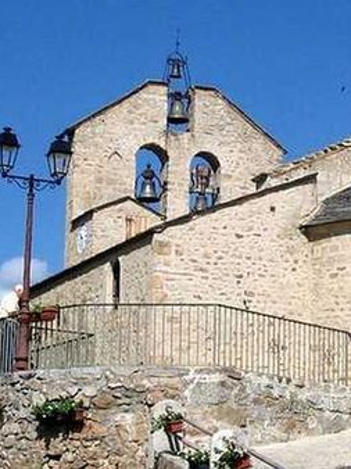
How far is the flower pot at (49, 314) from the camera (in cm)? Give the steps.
Opposite edges: (40, 313), (58, 313)
Actual span: about 30.3 cm
Apparent span = 58 - 40 = 18 px
Focal length: about 1110 px
Distance from the camera = focal length * actual span / apparent span = 1110 * 30.3 / 18 = 1868.5 cm
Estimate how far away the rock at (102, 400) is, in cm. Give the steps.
Opposite edges: (91, 401), (114, 401)
Actual span: about 36.0 cm
Apparent span = 114 - 91 = 23 px
Distance from the camera = focal length * actual span / apparent span = 1110 * 36.0 / 23 = 1737.4 cm
